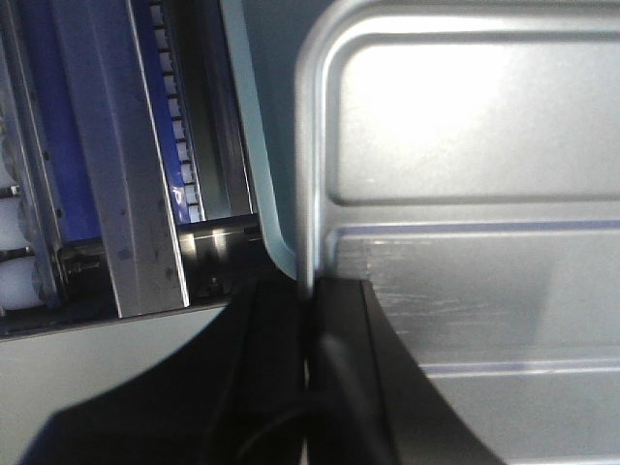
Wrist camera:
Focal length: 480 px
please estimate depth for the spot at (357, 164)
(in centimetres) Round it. Roughly 11 centimetres.
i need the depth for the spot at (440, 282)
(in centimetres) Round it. I'd say 12 centimetres.
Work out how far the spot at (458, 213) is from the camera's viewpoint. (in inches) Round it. Estimated at 5 inches.
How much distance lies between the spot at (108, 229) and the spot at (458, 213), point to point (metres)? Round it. Looks like 0.21 metres.
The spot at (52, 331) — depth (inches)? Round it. I'd say 11 inches.
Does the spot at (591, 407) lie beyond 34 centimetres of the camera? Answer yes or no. no
